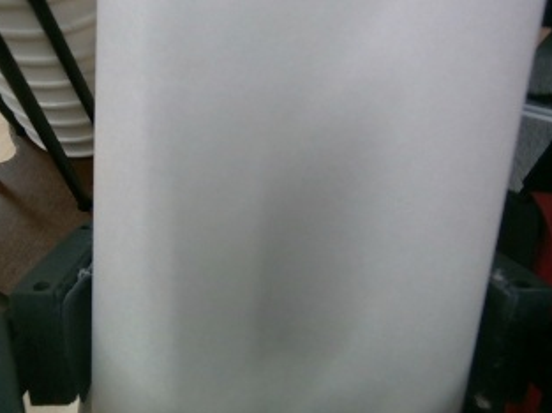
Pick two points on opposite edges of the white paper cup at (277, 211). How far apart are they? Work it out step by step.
True size ≈ 6.3 cm
Endpoints: (94, 211), (501, 211)
Size in pixels = 501 - 94 = 407 px
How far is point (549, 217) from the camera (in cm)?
28.4
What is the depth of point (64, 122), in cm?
20.8
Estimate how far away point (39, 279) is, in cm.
6.8
